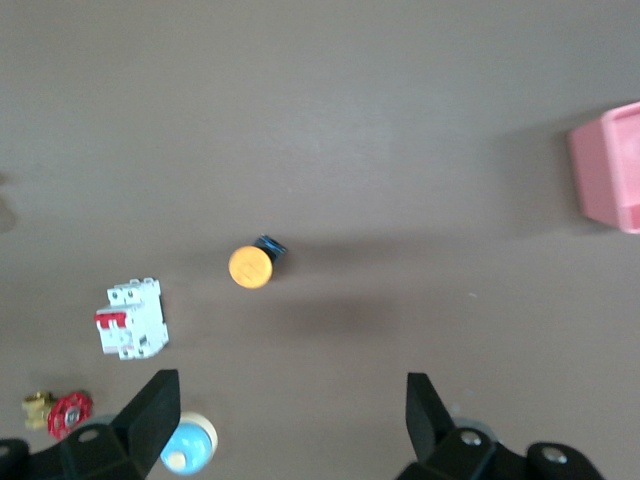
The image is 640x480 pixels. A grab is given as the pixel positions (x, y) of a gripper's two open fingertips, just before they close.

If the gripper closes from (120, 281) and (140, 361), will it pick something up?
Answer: Yes

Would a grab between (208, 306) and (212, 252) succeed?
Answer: No

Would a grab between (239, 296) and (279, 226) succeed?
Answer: Yes

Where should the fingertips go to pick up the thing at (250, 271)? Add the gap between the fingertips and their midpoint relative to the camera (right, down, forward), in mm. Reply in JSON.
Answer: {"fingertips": [[237, 237], [276, 284]], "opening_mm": 60, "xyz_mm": [-64, 19, 383]}

